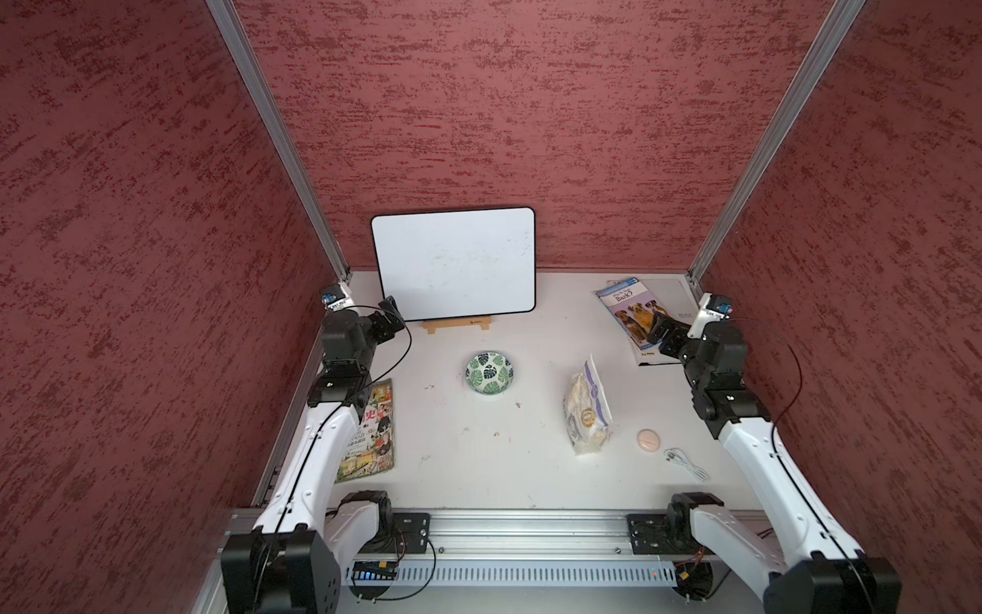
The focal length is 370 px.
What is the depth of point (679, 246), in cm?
119.8
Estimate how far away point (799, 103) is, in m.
0.838
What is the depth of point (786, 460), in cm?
48.4
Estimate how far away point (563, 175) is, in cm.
99.8
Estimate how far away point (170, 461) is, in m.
0.626
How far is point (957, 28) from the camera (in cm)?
56.1
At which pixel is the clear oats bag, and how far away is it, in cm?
(588, 417), 76.7 cm
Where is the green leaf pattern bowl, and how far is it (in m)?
(487, 372), 0.980 m
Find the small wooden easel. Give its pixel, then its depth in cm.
(484, 322), 105.8 cm
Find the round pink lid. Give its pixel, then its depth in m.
(648, 439), 0.871 m
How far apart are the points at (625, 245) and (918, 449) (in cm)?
78.7
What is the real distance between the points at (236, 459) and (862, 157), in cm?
138.3
